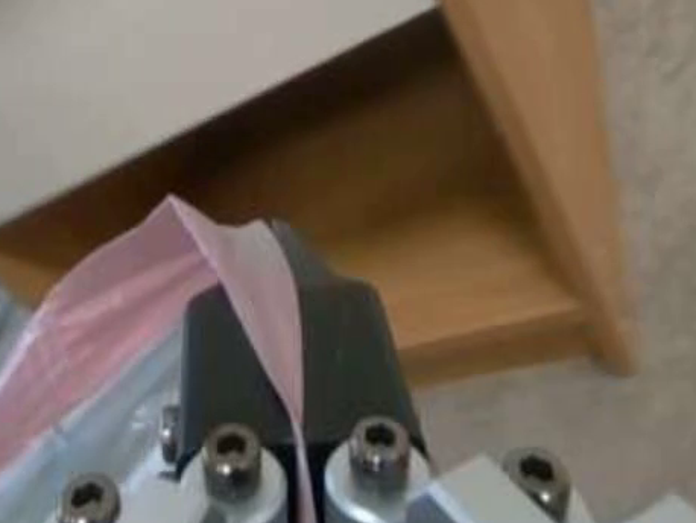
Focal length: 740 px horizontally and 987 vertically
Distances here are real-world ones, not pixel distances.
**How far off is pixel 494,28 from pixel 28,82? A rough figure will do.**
26cm

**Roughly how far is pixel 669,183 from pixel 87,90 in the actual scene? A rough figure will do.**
43cm

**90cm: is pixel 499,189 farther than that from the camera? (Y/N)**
N

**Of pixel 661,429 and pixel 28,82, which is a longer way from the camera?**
pixel 661,429

